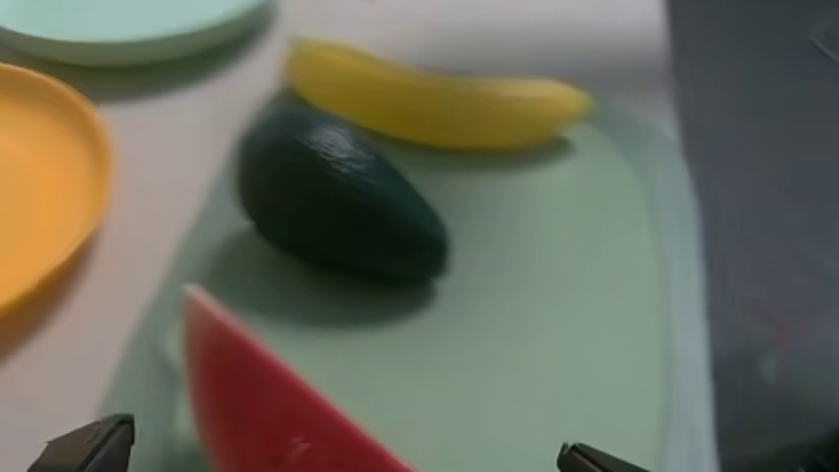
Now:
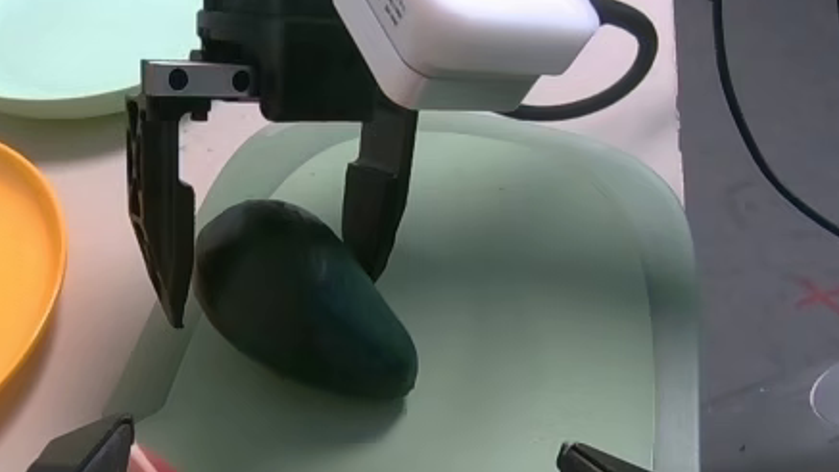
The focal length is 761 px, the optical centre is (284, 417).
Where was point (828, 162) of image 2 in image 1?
[782, 210]
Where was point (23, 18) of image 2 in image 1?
out of view
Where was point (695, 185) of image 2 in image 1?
hidden
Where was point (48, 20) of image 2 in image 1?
out of view
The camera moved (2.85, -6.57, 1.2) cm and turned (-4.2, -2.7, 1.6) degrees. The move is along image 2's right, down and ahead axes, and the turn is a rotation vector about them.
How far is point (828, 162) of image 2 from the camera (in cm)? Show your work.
In image 1: (782, 210)
Lens distortion: small
Without the rotation = (782, 210) rotated by (4.2, 2.7, -1.6) degrees = (841, 125)
Shift in y = 125 − 162 = -37 px
Pixels from centre = 125 − 417 = -292 px
Depth = (focal length × move down − pixels from centre × move ahead) ÷ shift = (761 × (-6.57) − (-292) × 1.2) ÷ (-37) = (-4999.77 − (-350.4)) ÷ (-37) = -4649.37 ÷ (-37) = 125.7 cm
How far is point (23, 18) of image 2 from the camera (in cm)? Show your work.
In image 1: out of view, so can't triangulate
Depth ≈ 44.5 cm
